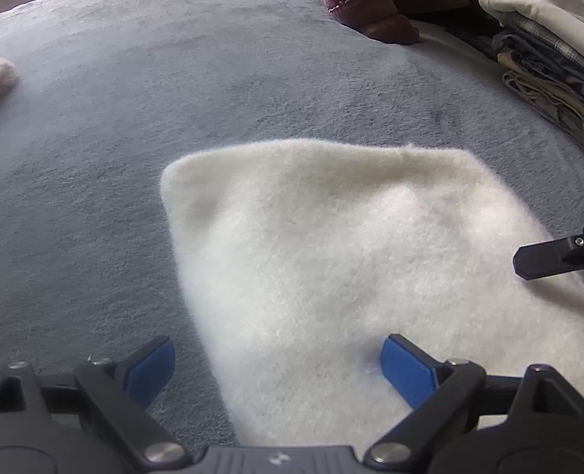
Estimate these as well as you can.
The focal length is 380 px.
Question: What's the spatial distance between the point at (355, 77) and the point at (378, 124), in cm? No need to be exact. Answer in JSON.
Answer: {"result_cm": 9}

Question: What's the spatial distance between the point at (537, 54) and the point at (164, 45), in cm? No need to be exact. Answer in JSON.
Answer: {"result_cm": 46}

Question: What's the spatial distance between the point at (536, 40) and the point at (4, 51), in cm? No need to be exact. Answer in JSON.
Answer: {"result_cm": 75}

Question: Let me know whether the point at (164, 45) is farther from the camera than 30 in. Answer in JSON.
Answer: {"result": false}

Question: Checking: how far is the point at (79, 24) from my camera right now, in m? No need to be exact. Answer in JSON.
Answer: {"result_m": 0.46}

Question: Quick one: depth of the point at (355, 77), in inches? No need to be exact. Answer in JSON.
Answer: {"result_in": 15}

